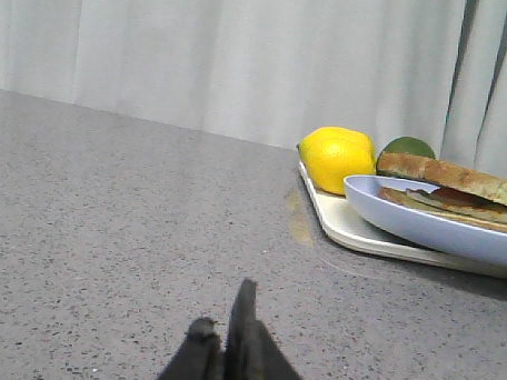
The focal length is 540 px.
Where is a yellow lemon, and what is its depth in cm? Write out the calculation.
Position in the image: (329, 158)
Opposite edges: (309, 175), (366, 148)
Size in pixels = √((366 - 309)² + (175 - 148)²) = 63 px
Real size ≈ 6.8 cm
Distance = focal length × real size / size in pixels = 540 × 6.8 / 63 = 58.3 cm
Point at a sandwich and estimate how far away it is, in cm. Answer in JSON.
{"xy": [470, 197], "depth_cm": 48.1}
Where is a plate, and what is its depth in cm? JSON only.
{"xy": [453, 237], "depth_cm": 40.2}
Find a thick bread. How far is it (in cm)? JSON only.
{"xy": [399, 165], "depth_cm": 49.9}
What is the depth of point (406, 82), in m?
0.75
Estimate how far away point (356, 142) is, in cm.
60.6
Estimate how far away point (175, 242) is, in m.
0.40
